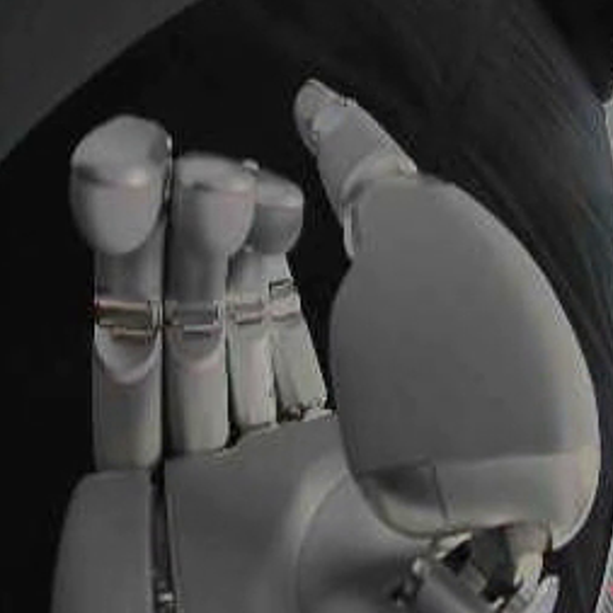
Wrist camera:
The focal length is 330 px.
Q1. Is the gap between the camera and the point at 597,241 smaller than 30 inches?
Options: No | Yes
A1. No

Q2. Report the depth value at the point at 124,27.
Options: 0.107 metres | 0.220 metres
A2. 0.220 metres

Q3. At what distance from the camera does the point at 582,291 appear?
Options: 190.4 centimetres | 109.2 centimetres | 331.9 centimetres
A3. 109.2 centimetres

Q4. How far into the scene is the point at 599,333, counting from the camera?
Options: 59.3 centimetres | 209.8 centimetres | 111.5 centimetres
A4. 111.5 centimetres

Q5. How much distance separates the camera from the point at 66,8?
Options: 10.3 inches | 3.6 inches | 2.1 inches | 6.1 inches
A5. 6.1 inches

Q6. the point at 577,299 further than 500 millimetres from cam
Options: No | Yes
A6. Yes

